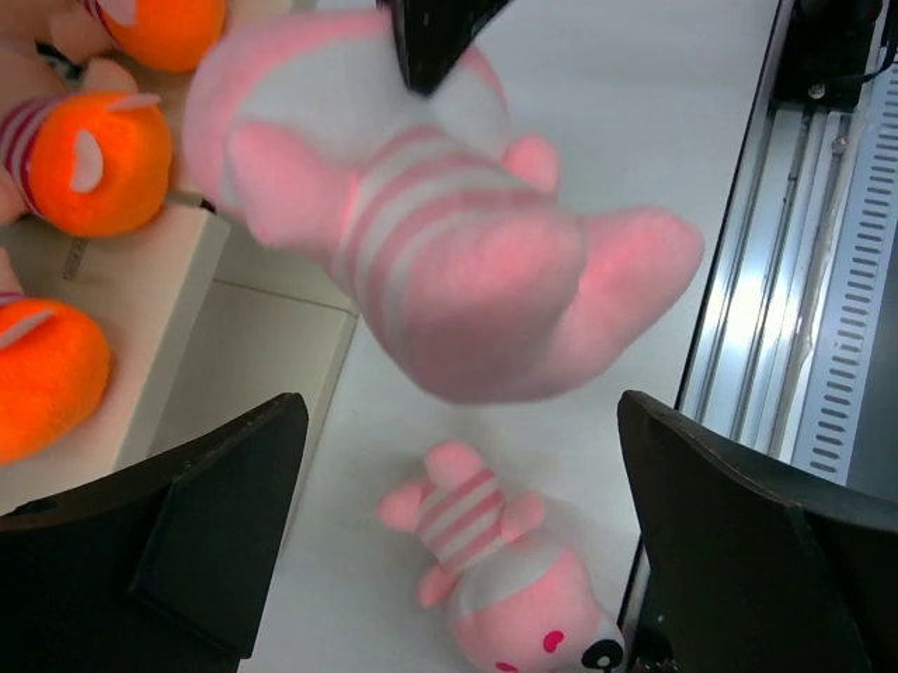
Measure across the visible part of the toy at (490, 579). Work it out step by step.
Actual size: about 9.5 cm
Edge pixels: (448, 607), (553, 538)
Size in pixels = sqrt((553 - 448)^2 + (607 - 538)^2) = 126 px
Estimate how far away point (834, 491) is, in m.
0.080
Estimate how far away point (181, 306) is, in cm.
32.0
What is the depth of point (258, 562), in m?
0.117
